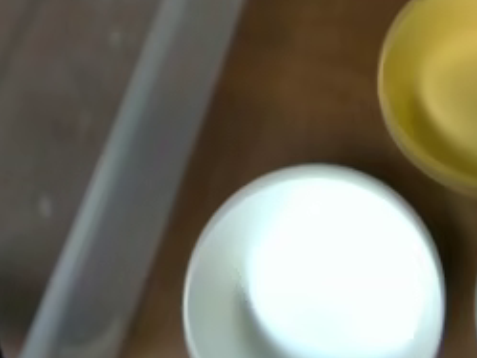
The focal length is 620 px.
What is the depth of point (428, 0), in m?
0.329
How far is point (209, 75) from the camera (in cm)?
37.8
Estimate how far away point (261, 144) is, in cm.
36.4
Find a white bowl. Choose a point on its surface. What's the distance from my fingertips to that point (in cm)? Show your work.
Where the fingertips would meet: at (284, 357), depth ≈ 9.5 cm
White bowl: at (315, 284), depth ≈ 32.8 cm
Forward = object depth - fingertip depth = 32.8 - 9.5 = 23.3 cm
Right of the fingertips ≈ 1.6 cm
Down from the fingertips ≈ 4.7 cm
Total distance = sqrt(forward^2 + right^2 + down^2) = sqrt(23.3^2 + 1.6^2 + 4.7^2) = 23.8 cm
